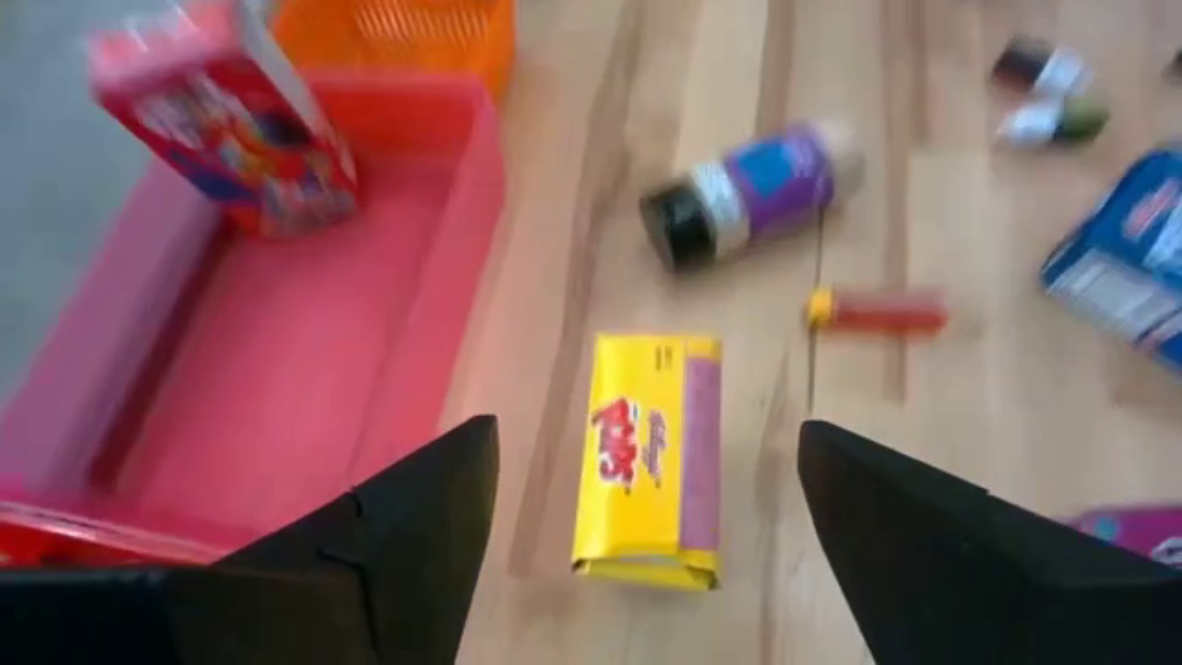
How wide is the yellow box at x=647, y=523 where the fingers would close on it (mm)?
That'd be about 39 mm.
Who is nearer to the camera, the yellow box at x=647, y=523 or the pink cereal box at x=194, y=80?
the yellow box
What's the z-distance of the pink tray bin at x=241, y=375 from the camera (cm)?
About 34.1 cm from the camera.
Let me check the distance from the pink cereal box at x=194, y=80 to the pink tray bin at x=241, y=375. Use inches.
Just about 6.2 in.
